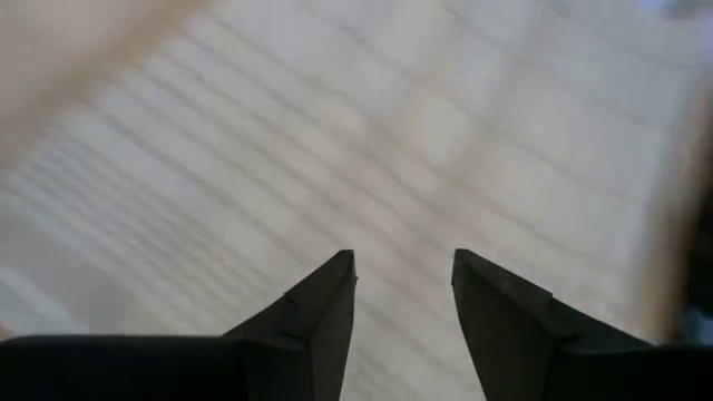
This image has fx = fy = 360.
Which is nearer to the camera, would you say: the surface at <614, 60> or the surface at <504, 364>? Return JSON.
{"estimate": "surface at <504, 364>"}
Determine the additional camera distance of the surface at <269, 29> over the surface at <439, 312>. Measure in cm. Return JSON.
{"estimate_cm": 5.2}
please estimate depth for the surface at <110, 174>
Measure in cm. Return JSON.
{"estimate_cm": 21.7}
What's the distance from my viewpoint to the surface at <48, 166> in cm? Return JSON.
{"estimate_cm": 21.3}
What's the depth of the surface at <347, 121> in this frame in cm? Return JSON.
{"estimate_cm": 25.4}
